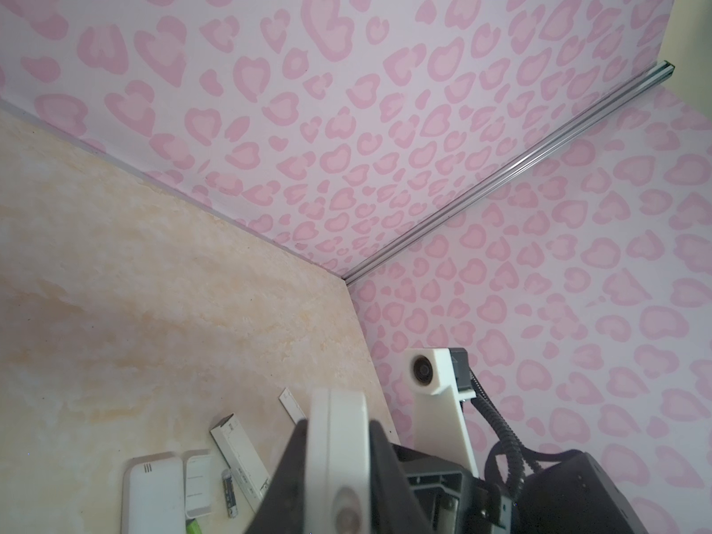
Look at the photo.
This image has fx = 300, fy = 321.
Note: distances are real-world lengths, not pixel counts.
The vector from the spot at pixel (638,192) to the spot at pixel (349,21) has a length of 74 centimetres.
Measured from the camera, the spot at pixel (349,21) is 46 centimetres away.
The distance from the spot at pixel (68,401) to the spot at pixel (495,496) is 37 centimetres.
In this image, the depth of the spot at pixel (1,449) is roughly 22 centimetres.
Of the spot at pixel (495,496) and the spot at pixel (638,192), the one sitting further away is the spot at pixel (638,192).
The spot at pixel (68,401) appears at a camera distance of 27 centimetres.
